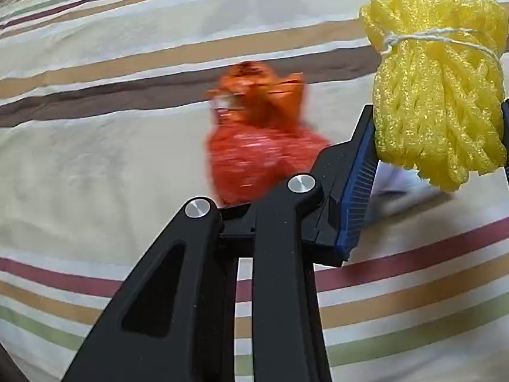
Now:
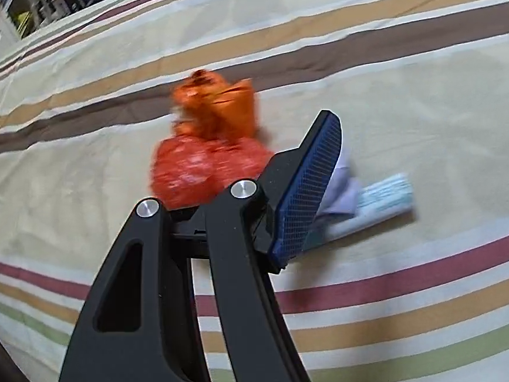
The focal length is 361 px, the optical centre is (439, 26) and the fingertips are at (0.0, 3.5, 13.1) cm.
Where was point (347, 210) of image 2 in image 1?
[400, 189]
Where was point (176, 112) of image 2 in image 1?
[221, 100]
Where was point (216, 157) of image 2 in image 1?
[281, 143]
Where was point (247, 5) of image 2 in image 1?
[271, 4]
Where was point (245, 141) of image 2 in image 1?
[303, 130]
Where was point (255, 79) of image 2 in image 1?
[303, 74]
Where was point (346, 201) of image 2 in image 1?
[399, 180]
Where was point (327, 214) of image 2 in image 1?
[382, 192]
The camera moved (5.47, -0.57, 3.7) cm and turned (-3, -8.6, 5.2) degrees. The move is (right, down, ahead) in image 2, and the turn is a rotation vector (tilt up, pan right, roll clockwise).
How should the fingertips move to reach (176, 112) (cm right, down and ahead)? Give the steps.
In image 1: (221, 100)
Lens distortion: too large to triangulate
Depth by eye ≈ 15.7 cm
Right of the camera ≈ -14.7 cm
Down from the camera ≈ 4.8 cm
Offset = (right, down, depth) - fingertips = (-14.7, 4.8, 15.7) - (0.0, 3.5, 13.1) = (-14.7, 1.3, 2.6) cm
Is that point where the fingertips would close? no
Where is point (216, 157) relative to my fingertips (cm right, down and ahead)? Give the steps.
In image 1: (281, 143)
Lens distortion: too large to triangulate
Depth by eye ≈ 13.4 cm
Right of the camera ≈ -10.2 cm
Down from the camera ≈ 6.0 cm
Offset = (right, down, depth) - fingertips = (-10.2, 6.0, 13.4) - (0.0, 3.5, 13.1) = (-10.2, 2.5, 0.3) cm
Is that point where the fingertips would close? no
